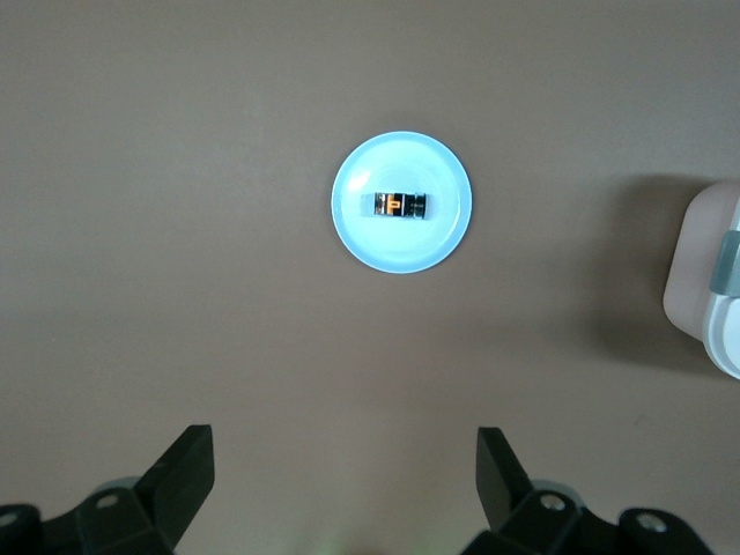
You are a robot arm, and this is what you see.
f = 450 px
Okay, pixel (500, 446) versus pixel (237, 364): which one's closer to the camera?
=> pixel (500, 446)
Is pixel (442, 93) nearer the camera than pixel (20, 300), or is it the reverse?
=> pixel (442, 93)
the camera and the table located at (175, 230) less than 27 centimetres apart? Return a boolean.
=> false
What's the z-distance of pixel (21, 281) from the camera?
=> 67.6 centimetres
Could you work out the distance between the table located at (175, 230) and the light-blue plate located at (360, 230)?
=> 26.9 centimetres
